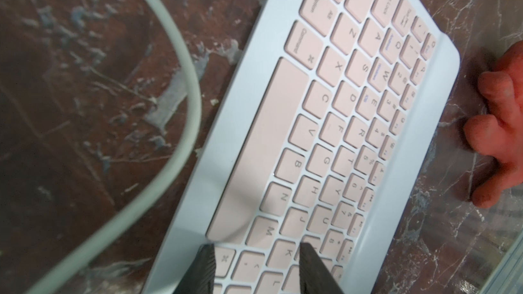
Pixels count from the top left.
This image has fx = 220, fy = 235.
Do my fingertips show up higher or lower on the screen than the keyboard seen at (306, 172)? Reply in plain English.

The fingertips are lower in the photo.

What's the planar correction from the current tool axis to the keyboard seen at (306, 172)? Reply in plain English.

0.026 m right and 0.020 m up in the gripper frame.

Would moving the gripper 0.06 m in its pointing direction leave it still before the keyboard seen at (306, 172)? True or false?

false

